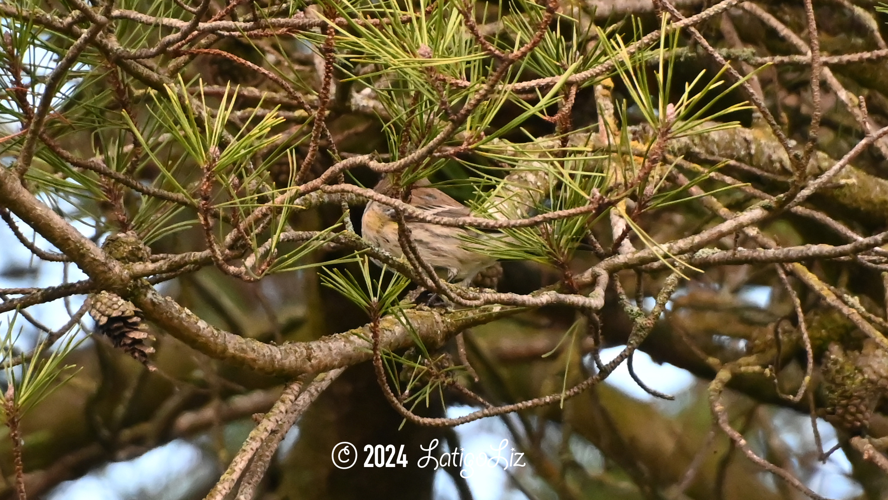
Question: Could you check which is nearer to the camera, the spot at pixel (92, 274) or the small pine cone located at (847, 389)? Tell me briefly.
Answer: Should be the spot at pixel (92, 274).

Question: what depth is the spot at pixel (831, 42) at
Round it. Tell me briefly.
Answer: Estimated at 83 cm.

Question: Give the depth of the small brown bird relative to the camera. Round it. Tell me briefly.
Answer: Roughly 90 cm.

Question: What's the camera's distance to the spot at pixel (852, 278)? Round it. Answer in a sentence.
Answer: The spot at pixel (852, 278) sits about 86 cm away.

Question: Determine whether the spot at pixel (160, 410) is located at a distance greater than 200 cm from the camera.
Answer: No.

